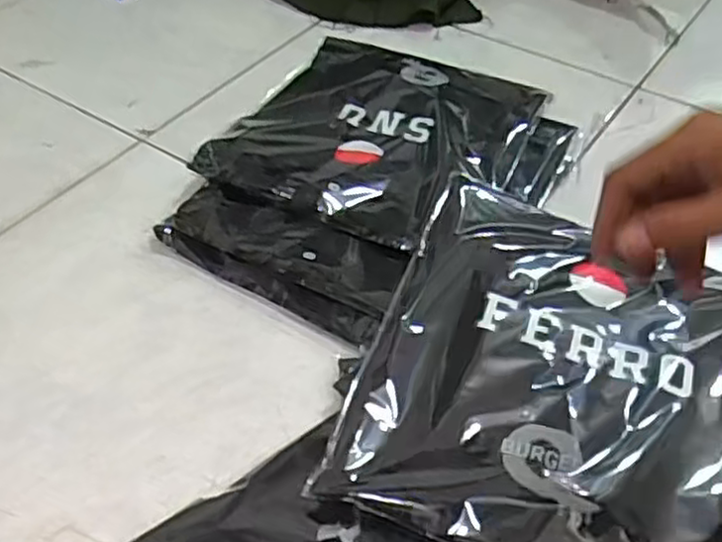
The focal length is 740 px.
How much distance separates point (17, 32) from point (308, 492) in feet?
2.579

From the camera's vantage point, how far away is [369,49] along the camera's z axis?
2.896 feet

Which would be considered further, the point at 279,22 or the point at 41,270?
the point at 279,22

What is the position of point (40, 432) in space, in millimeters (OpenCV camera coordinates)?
(-238, 119, 552)

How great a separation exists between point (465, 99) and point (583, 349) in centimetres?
34.8

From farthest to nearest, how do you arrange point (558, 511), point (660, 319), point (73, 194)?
point (73, 194) > point (660, 319) > point (558, 511)

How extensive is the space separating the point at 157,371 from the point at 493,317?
26.6 cm

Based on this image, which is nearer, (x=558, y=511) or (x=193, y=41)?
(x=558, y=511)

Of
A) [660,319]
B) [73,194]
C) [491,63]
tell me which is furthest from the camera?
[491,63]

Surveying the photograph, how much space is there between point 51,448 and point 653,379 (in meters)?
0.442

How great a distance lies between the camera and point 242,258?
25.39 inches

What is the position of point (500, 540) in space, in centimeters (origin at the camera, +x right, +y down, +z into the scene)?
(8.5, 16.4, 45.6)

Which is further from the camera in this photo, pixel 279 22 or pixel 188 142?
pixel 279 22

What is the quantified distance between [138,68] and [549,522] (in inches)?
27.55

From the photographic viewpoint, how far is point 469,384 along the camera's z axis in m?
0.527

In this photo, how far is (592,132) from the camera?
78.5cm

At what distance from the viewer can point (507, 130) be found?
756mm

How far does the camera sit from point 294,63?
0.860 meters

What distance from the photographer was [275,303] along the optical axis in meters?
0.630

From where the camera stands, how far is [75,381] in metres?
0.578

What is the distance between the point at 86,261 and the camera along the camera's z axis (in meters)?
0.667

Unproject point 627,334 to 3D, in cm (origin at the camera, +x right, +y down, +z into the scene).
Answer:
(20.4, 4.8, 56.7)

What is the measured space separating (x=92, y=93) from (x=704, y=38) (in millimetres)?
888
